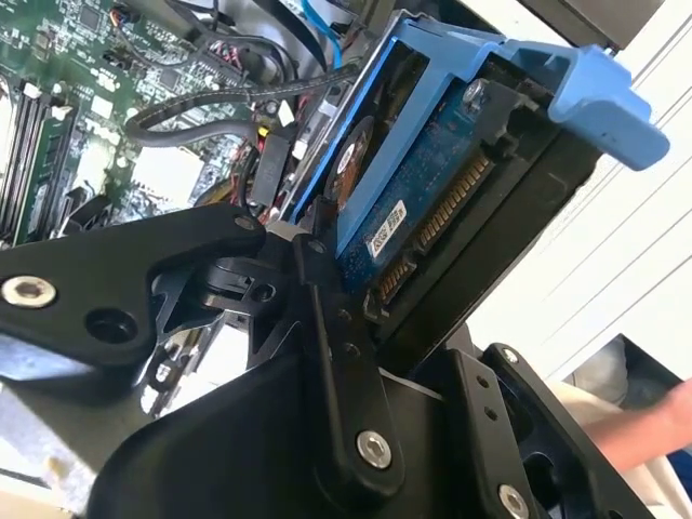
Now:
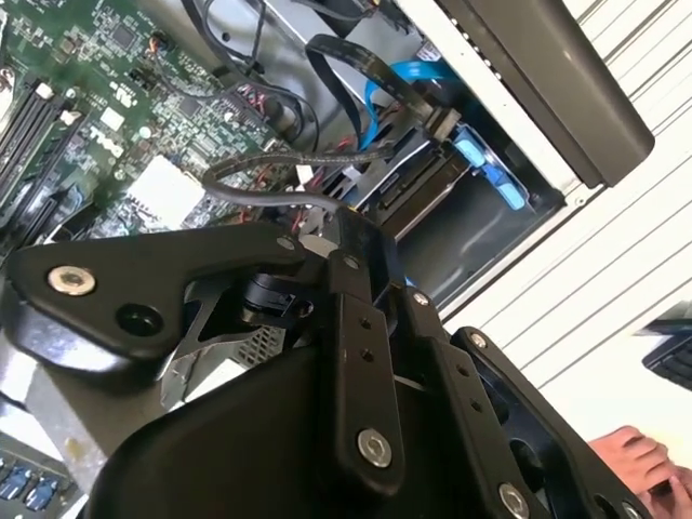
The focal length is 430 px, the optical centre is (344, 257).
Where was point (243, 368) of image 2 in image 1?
[241, 335]
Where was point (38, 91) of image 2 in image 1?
[26, 92]
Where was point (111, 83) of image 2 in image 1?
[92, 70]
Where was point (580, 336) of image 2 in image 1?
[652, 259]
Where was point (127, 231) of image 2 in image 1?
[140, 218]
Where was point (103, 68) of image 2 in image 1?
[80, 56]
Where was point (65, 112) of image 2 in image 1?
[55, 108]
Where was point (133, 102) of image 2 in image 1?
[116, 85]
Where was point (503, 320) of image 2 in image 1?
[554, 253]
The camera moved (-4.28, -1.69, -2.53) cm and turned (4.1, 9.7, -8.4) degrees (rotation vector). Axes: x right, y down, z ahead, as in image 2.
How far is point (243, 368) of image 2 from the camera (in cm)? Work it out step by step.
In image 1: (241, 335)
Lens distortion: small
Corrected for the turn = (241, 335) rotated by (-4.1, -9.7, 8.4) degrees = (144, 350)
Disparity in x = 144 - 243 = -99 px
Pixels from centre = 144 - 344 = -200 px
Depth = (focal length * move right - pixels from centre * move ahead) / disparity = (430 * (-4.28) - (-200) * (-2.53)) / (-99) = (-1840.4 - 506) / (-99) = -2346.4 / (-99) = 23.7 cm
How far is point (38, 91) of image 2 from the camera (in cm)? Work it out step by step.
In image 1: (26, 92)
Lens distortion: small
Corrected for the turn = (26, 92) rotated by (-4.1, -9.7, 8.4) degrees = (-60, 49)
Disparity in x = -60 - 38 = -98 px
Pixels from centre = -60 - 344 = -404 px
Depth = (focal length * move right - pixels from centre * move ahead) / disparity = (430 * (-4.28) - (-404) * (-2.53)) / (-98) = (-1840.4 - 1022.12) / (-98) = -2862.52 / (-98) = 29.2 cm
